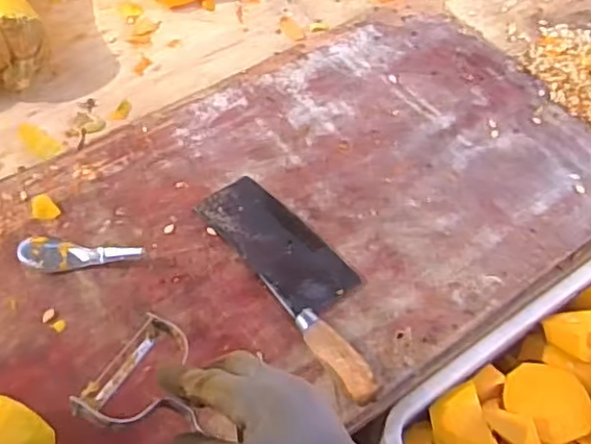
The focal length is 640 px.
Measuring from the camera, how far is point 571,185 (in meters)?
0.729

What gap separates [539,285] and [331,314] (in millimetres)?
224

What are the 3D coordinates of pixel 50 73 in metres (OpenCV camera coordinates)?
(-0.305, -0.185, 0.790)

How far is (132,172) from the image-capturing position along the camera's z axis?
2.254 ft

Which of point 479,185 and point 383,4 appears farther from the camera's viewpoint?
point 383,4

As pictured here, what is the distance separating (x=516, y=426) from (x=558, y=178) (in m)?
0.285

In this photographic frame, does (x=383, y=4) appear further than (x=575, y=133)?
Yes

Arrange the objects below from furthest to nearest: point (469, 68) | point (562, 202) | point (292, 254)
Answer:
point (469, 68) > point (562, 202) > point (292, 254)

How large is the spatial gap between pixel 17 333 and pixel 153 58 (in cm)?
39.3

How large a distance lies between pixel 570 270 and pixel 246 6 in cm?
53.4

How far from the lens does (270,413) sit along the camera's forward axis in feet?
1.207

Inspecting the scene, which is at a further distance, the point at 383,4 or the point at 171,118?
the point at 383,4

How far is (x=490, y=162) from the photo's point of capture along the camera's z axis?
0.744m

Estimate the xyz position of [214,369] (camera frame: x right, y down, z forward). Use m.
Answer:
(-0.050, 0.091, 0.396)

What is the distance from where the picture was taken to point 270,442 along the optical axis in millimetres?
361

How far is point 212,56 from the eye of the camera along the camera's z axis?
82.2cm

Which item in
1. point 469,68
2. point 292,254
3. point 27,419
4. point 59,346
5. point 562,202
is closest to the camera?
point 27,419

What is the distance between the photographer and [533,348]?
720mm

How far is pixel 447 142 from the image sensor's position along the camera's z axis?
752 millimetres

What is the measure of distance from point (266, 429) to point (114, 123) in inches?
18.94

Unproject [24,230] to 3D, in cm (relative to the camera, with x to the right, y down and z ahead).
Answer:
(-27.0, 0.9, 63.1)

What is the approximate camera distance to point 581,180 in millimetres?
733

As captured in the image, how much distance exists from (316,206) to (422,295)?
145 millimetres
